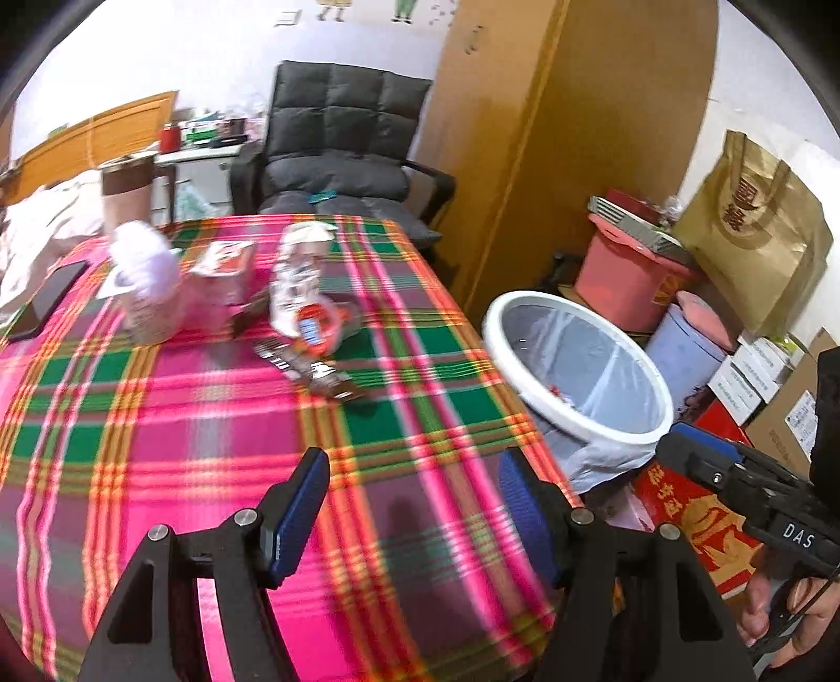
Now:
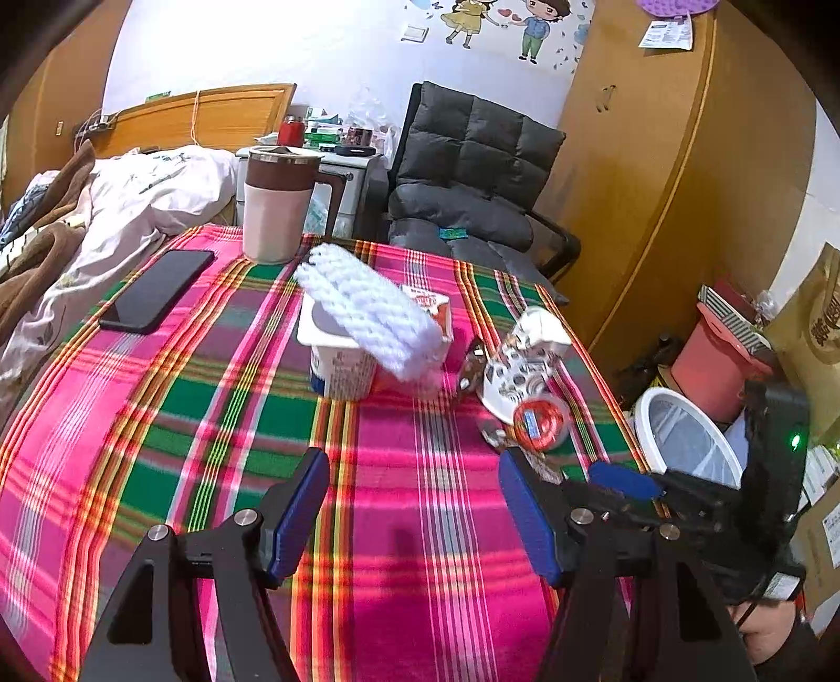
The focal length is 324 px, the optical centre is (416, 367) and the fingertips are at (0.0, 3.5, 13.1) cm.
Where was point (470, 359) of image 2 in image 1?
[264, 288]
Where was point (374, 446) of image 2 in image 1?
[167, 374]
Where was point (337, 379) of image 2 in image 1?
[138, 325]
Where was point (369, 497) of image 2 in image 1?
[151, 414]
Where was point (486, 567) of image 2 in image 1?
[241, 467]
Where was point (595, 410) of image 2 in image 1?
[420, 316]
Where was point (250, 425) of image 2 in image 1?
[87, 379]
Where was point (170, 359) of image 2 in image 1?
[47, 348]
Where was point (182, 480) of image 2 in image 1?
[43, 428]
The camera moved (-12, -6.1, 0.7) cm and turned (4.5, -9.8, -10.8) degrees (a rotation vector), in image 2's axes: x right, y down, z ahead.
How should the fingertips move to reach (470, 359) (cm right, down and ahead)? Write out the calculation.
Same point in image 1: (264, 288)
Lens distortion: too large to triangulate
Depth ≈ 27.4 cm
Right of the camera = (x - centre x) · depth / focal length = (470 - 416) · 27.4 / 324 = 4.6 cm
Down from the camera = (y - centre y) · depth / focal length = (359 - 367) · 27.4 / 324 = -0.7 cm
From the fingertips = (right, down, depth) - fingertips = (4.6, -0.7, 27.4) - (0.0, 3.5, 13.1) = (4.6, -4.2, 14.3) cm
If I closed now, would that point be between the fingertips? no
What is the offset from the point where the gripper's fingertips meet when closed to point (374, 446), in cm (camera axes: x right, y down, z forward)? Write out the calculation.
Same point in image 1: (167, 374)
Lens distortion: too large to triangulate
Depth ≈ 20.4 cm
Right of the camera = (x - centre x) · depth / focal length = (374 - 416) · 20.4 / 324 = -2.6 cm
Down from the camera = (y - centre y) · depth / focal length = (446 - 367) · 20.4 / 324 = 5.0 cm
From the fingertips = (right, down, depth) - fingertips = (-2.6, 5.0, 20.4) - (0.0, 3.5, 13.1) = (-2.6, 1.5, 7.3) cm
If I closed now, would that point be between the fingertips? no
